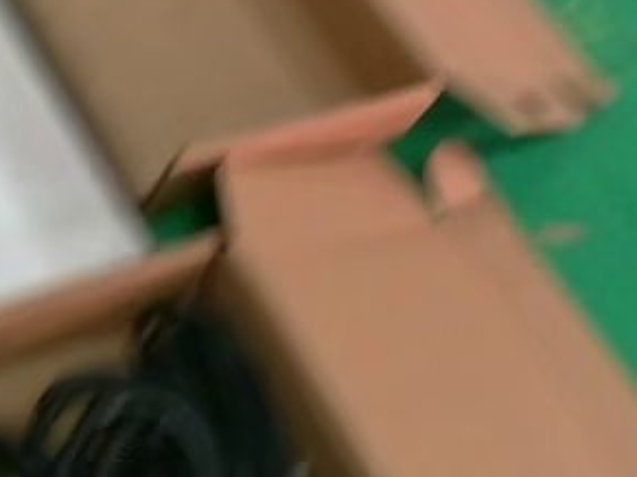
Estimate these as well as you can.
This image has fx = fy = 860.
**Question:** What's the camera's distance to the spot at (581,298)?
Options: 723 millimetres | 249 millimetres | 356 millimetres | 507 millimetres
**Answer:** 507 millimetres

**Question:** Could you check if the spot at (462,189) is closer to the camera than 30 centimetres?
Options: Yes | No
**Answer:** No

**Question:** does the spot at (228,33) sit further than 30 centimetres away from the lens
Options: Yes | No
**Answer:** Yes

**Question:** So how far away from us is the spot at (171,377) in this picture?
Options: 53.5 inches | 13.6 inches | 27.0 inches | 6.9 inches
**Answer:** 13.6 inches

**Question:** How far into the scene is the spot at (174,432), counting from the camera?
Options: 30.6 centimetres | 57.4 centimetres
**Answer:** 30.6 centimetres

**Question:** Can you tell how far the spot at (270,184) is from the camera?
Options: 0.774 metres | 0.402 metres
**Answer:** 0.402 metres

